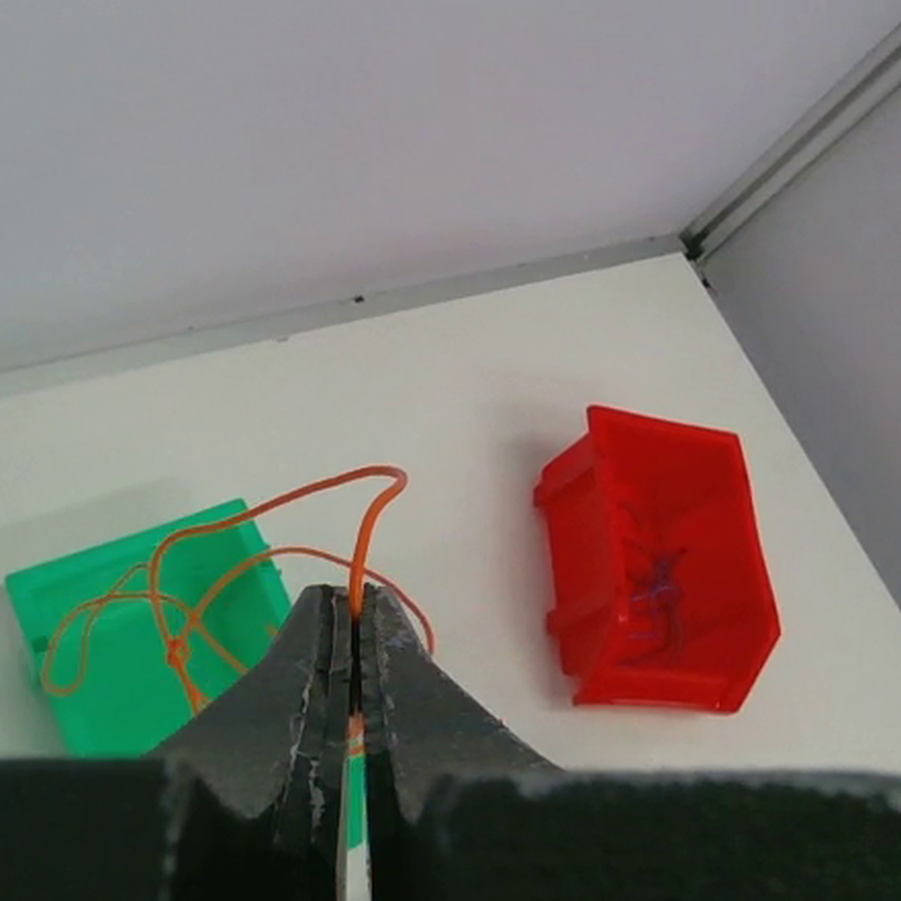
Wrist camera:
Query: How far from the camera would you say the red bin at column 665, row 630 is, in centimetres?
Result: 60.1
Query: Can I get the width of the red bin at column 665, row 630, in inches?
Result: 5.3
